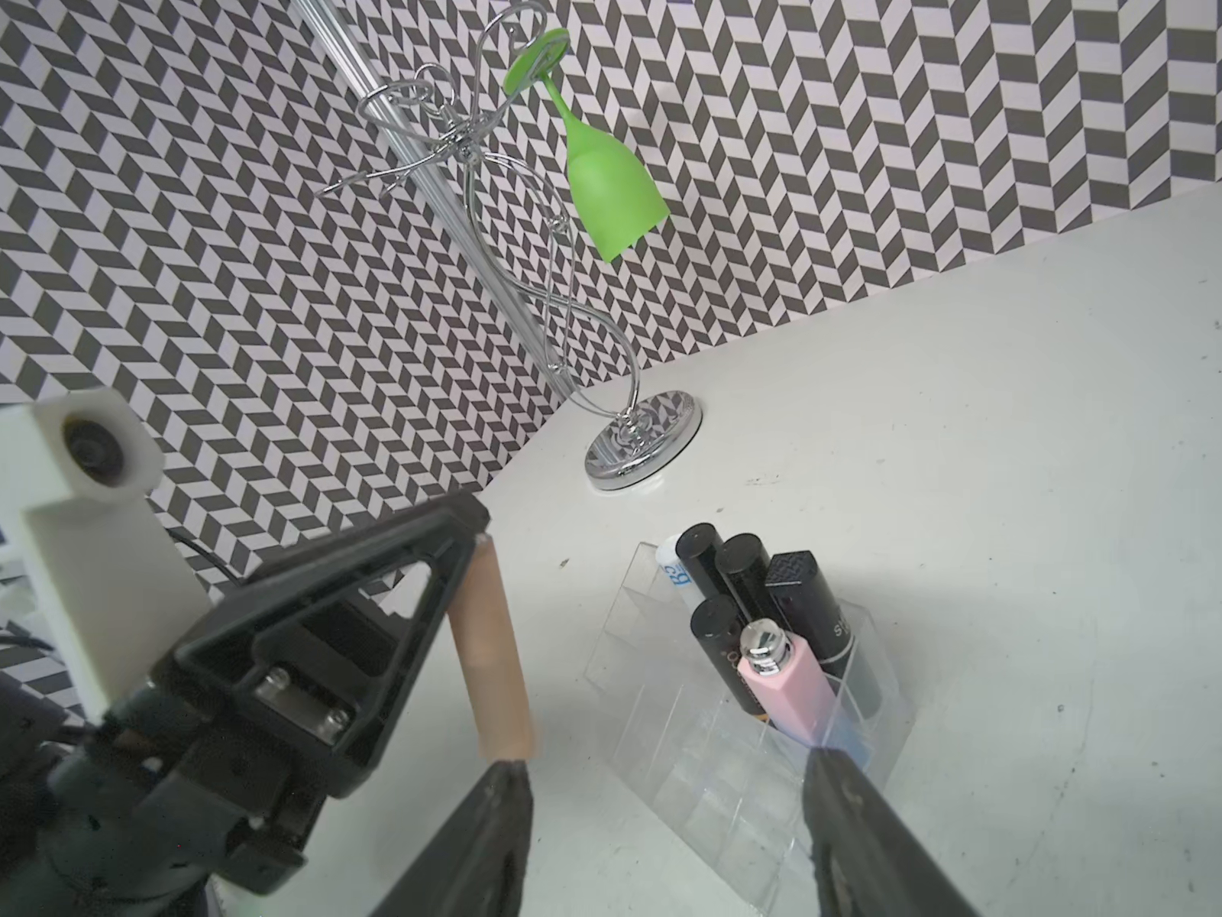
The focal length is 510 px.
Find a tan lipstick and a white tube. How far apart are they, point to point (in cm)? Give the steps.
Tan lipstick: pixel (491, 652), depth ~ 17.6 cm
White tube: pixel (669, 566), depth ~ 23.9 cm
Gap across the image ~ 6.8 cm
Depth gap = 23.9 - 17.6 = 6.3 cm
Straight-line distance = sqrt(gap across the image**2 + depth gap**2) = sqrt(6.8**2 + 6.3**2) = 9.3 cm
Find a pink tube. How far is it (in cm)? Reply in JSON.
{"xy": [789, 691], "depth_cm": 17.3}
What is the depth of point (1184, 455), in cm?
25.3
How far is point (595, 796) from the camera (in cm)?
27.8
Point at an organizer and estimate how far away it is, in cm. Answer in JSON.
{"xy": [720, 811], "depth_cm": 23.9}
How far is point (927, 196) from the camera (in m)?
0.496
